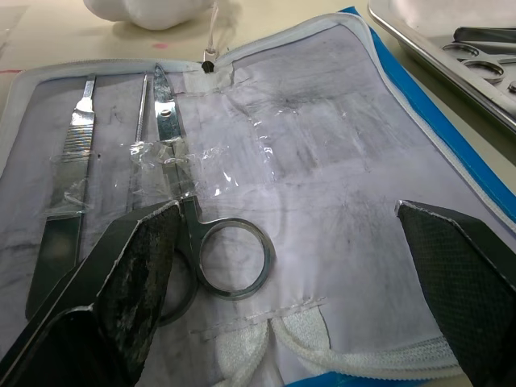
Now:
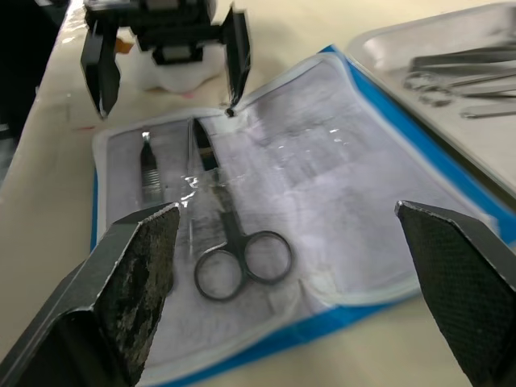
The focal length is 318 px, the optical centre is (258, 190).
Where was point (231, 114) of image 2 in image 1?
[210, 69]
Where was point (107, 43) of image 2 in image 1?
out of view
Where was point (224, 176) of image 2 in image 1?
[184, 150]
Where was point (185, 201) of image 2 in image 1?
[120, 179]
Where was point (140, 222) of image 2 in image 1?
on the gripper
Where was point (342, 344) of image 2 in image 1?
out of view
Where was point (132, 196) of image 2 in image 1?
[48, 162]
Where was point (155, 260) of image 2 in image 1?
on the gripper
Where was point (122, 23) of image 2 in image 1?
out of view
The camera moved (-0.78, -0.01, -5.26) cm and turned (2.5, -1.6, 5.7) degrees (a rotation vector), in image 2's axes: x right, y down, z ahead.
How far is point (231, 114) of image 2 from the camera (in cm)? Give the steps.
Match in image 1: (210, 69)
Lens distortion: small
Without the rotation = (210, 69) rotated by (-2.5, 1.6, -5.7) degrees = (209, 90)
Disparity in y = 90 - 114 = -24 px
Pixels from centre = 90 - 190 = -100 px
Depth = (focal length × move down - pixels from centre × move ahead) / disparity = (318 × (-0.01) - (-100) × (-5.26)) / (-24) = (-3.18 - 526) / (-24) = -529.18 / (-24) = 22.0 cm
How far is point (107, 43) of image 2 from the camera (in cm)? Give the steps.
Match in image 1: out of view, so can't triangulate
Estimated depth ≈ 19.6 cm
